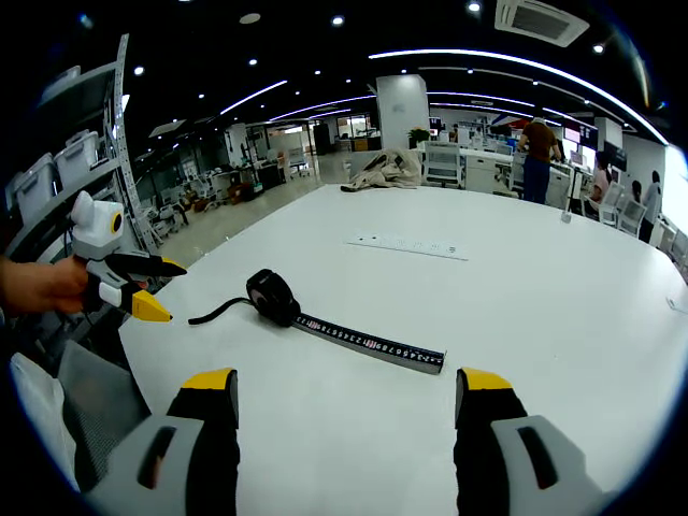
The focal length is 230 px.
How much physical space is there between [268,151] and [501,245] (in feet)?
19.641

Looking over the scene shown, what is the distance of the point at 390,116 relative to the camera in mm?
4927

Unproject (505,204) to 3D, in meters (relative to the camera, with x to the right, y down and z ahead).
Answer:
(0.642, -0.248, 0.742)

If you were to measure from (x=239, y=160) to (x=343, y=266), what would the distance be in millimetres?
5946

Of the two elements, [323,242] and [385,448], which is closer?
[385,448]

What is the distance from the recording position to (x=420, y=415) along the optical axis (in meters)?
0.214

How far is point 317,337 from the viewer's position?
33.9 centimetres

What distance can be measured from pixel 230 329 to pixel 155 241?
14.543 feet

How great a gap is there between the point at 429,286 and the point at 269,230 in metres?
0.562

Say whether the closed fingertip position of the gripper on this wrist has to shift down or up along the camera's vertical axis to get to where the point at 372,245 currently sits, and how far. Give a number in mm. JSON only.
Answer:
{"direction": "up", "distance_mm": 111}

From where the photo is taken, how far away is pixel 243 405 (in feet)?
0.788

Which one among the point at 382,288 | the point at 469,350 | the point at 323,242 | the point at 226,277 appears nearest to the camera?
the point at 469,350

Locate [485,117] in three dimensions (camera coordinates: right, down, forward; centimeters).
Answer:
(391.8, -422.3, 458.8)

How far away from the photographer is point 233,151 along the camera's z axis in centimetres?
507.2

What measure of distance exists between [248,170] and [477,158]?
4580 millimetres

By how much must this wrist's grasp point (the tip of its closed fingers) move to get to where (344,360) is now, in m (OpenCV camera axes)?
(-0.009, 0.070, 0.172)

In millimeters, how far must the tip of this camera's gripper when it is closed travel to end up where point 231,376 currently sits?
70

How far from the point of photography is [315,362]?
299 mm

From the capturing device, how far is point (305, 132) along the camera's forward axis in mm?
5341

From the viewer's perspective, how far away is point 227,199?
4.581 m

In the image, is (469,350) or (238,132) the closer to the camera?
(469,350)

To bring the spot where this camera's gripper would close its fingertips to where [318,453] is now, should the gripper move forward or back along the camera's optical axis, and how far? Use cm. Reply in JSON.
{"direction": "forward", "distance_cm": 6.2}

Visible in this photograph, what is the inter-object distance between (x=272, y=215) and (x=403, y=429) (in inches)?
33.76

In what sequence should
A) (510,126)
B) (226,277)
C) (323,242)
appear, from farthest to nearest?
(510,126) > (323,242) > (226,277)

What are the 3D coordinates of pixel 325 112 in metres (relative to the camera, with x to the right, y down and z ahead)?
(-0.633, -4.249, 5.259)

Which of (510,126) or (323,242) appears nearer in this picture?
(323,242)

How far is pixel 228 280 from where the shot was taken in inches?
20.00
